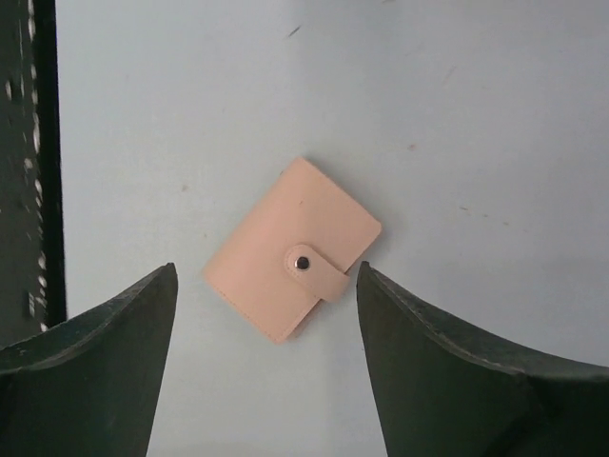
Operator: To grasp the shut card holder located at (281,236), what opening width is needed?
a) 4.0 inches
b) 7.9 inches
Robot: a
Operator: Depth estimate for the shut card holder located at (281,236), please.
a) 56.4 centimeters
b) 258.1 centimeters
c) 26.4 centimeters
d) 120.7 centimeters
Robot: c
